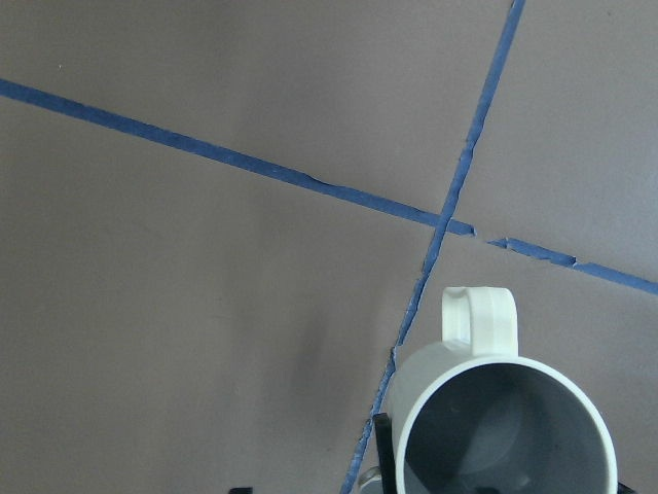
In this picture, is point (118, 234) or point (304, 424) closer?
point (118, 234)

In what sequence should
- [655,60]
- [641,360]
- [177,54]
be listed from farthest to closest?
[641,360]
[655,60]
[177,54]

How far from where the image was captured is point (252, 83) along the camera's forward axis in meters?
0.320

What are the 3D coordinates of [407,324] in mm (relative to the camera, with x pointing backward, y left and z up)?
(-380, -62, -59)

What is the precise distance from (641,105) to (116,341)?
43.8 cm

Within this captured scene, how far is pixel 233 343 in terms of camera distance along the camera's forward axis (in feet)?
1.172

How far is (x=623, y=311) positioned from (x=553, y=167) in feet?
0.490

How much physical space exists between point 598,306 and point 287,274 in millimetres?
270

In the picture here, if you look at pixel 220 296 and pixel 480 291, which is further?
pixel 220 296

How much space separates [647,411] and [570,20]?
1.167 feet

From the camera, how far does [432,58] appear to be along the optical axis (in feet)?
1.110

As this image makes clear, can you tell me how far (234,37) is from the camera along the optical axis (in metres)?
0.312

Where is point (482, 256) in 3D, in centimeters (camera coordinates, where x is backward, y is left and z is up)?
(-37.9, -12.1, -0.5)

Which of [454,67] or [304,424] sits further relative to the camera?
[304,424]

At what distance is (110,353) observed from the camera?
0.342 m

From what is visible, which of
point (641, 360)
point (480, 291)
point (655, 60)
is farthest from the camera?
point (641, 360)

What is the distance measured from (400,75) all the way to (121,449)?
0.342 meters

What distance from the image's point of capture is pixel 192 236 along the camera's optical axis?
0.335 m

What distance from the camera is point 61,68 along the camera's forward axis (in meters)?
0.298

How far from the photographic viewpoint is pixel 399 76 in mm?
337

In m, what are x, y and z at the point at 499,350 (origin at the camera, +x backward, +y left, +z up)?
(-0.182, -0.064, -0.038)

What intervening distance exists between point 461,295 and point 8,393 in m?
0.324

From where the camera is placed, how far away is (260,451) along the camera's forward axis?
0.380 metres
